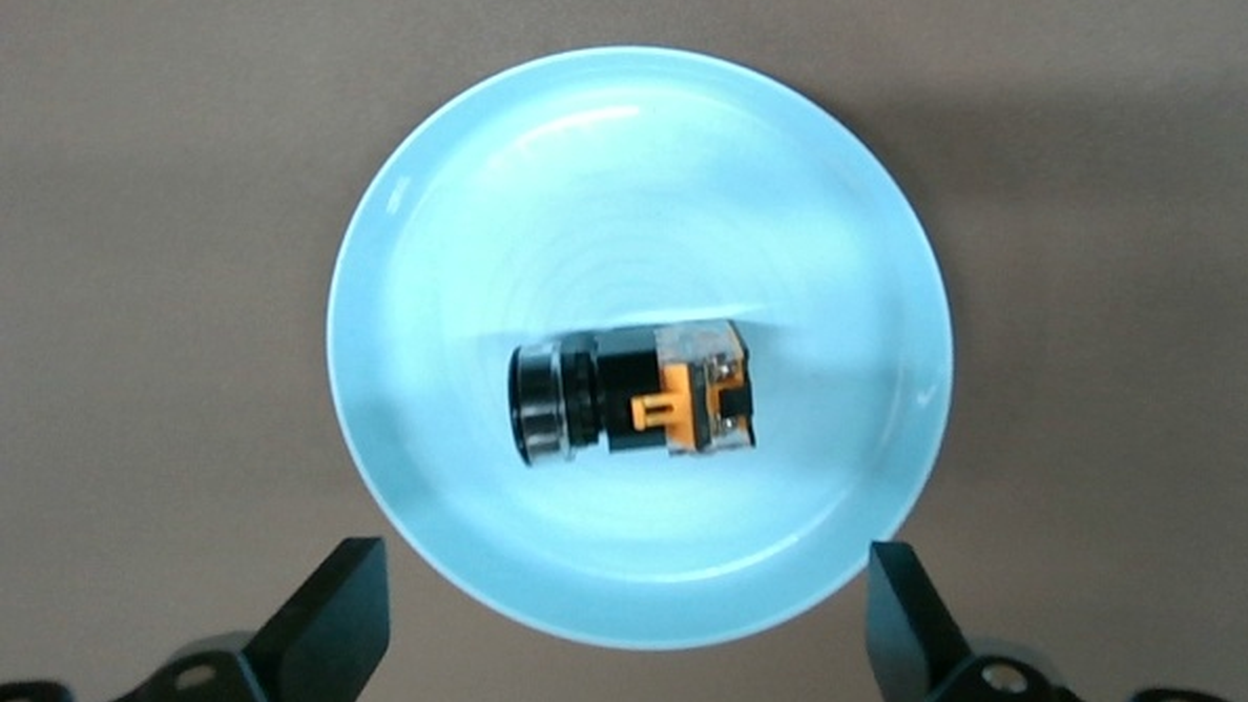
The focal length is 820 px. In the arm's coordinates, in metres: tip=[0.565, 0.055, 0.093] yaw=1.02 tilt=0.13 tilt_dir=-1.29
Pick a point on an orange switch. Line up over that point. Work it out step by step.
Orange switch: at (631, 396)
Spot straight below the gripper: (661, 461)
Error right in the picture: about -0.008 m
Error up in the picture: about 0.020 m
Picture right, in the arm's axes = (cos(yaw), sin(yaw)) = (cos(1.02), sin(1.02)) = (0.523, 0.852)
Picture up, in the arm's axes = (-sin(yaw), cos(yaw)) = (-0.852, 0.523)
Move = error right * picture right + error up * picture up = -0.008 * (0.523, 0.852) + 0.020 * (-0.852, 0.523) = (-0.021, 0.004) m
Target = tip + move = (0.565, 0.055) + (-0.021, 0.004) = (0.544, 0.059) m
Distance to move = sqrt((-0.021)^2 + 0.004^2) = 0.021 m
Lined up to begin with (within 0.02 m)? 0.021 >= 0.02, so no
